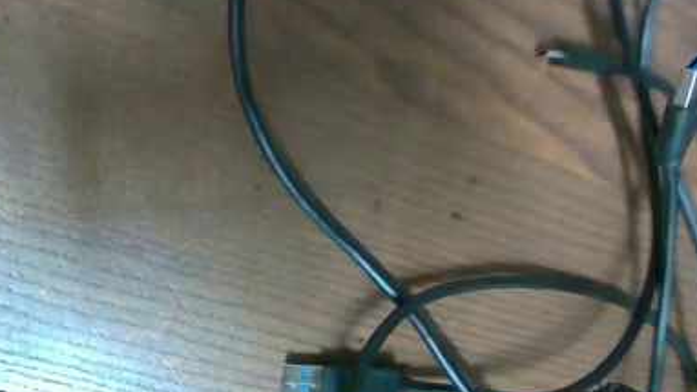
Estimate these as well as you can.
**Question:** I want to know how far the spot at pixel x=644, y=243 is from the camera. Use meters. Digits only.
**Answer:** 0.253

**Question:** I want to know how far the spot at pixel x=24, y=48 is from the camera. Use meters. Digits only.
**Answer:** 0.162

**Question:** I want to know how far the spot at pixel x=557, y=51 is from the camera. Use meters. Digits only.
**Answer:** 0.231

**Question:** I want to know how far the spot at pixel x=177, y=197 is from the camera. Use meters. Digits only.
**Answer:** 0.180

**Question:** I want to know how far the spot at pixel x=407, y=332 is from the camera. Use meters. Digits only.
**Answer:** 0.212

**Question:** I want to know how far the spot at pixel x=119, y=205 is from the camera. Use meters. Digits only.
**Answer:** 0.173

**Question:** What's the range from the camera to the spot at pixel x=385, y=128 (meters)? Digits only.
**Answer:** 0.206

